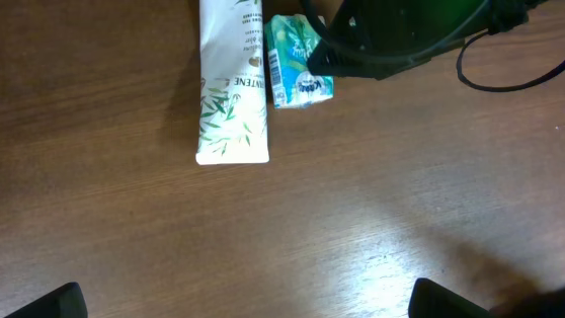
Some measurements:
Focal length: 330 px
Are my finger tips less than 0.4 m off from the teal tissue pack? (yes/no)
Answer:
yes
From the hand camera, give the barcode's vertical offset from the gripper centerline. Use meters. Use signs: + is down.
Answer:
-0.040
Follow the gripper's pointing line: does it get within 0.04 m of the white tube? (yes/no)
Answer:
yes
how far do the fingers have to go forward to get to the barcode
Use meters.
Answer:
0.226
What is the depth gap between the gripper fingertips and the white tube, along the approach direction only? Use meters.
Answer:
0.195
State whether the barcode appears left or right of the gripper.
Answer:
right
